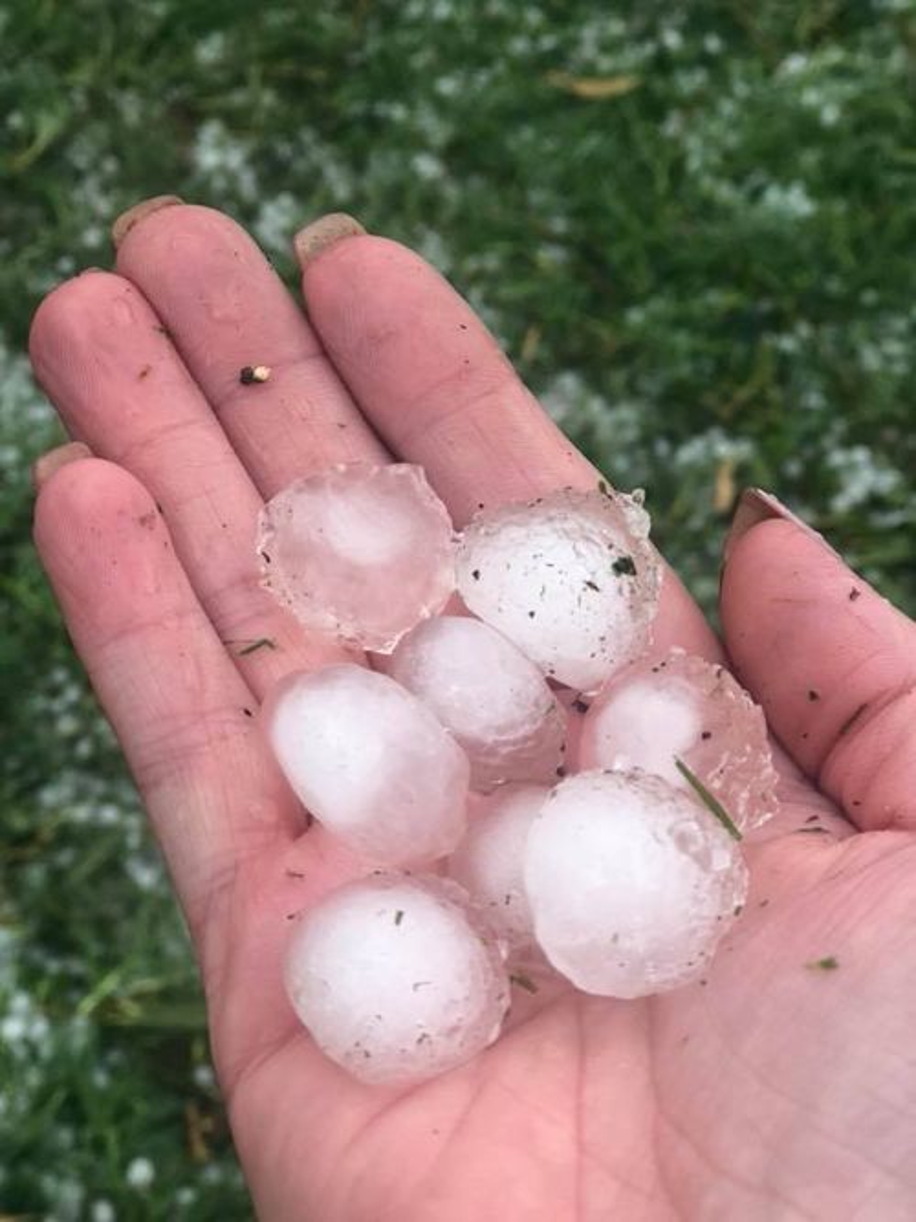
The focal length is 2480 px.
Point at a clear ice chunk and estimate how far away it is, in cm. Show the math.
Location: (396, 979)
Opposite edges: (292, 937), (501, 1021)
Apparent span = √((501 − 292)² + (1021 − 937)²) = 225 px
Physical span ≈ 2.8 cm
Distance = focal length × physical span ÷ apparent span = 2480 × 2.8 ÷ 225 = 30.9 cm
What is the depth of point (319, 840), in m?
0.332
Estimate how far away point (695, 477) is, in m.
0.448
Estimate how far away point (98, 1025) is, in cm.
39.6
